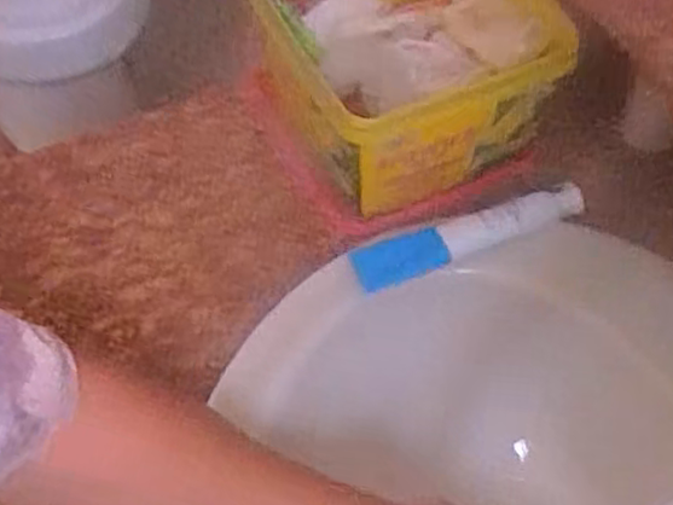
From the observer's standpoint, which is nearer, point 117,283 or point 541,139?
point 117,283

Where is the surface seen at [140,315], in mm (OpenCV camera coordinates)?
(-136, 45, 602)

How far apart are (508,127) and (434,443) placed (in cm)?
24.6

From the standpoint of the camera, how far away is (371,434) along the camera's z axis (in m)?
0.604

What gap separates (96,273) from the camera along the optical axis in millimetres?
624

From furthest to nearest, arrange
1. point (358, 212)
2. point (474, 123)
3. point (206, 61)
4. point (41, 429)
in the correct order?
1. point (206, 61)
2. point (358, 212)
3. point (474, 123)
4. point (41, 429)

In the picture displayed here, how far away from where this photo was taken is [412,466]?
60.4 centimetres

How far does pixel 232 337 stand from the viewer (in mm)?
587

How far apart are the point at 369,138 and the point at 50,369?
0.268 m

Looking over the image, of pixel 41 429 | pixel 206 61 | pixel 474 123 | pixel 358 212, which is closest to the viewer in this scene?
pixel 41 429

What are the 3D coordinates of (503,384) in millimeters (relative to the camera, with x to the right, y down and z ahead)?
(125, 99, 611)

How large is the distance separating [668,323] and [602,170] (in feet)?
0.500

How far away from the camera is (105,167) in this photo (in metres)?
0.688

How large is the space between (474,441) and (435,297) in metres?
0.111

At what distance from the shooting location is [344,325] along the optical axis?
23.52 inches

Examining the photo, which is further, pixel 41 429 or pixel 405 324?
pixel 405 324

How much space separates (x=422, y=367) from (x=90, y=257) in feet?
0.841

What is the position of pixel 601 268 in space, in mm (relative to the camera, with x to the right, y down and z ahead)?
(197, 12, 603)

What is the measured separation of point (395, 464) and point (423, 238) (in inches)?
6.58

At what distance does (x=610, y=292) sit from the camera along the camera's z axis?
23.61 inches

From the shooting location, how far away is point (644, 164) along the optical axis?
662 millimetres

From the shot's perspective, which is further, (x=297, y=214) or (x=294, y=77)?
(x=297, y=214)

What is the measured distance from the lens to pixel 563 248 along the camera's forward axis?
606 mm
